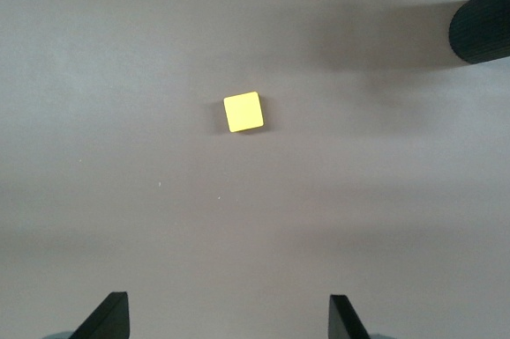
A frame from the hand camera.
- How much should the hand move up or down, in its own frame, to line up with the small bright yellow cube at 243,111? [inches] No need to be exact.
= up 5
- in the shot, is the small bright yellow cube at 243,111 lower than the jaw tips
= no
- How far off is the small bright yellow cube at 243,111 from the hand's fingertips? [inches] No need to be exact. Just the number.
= 14
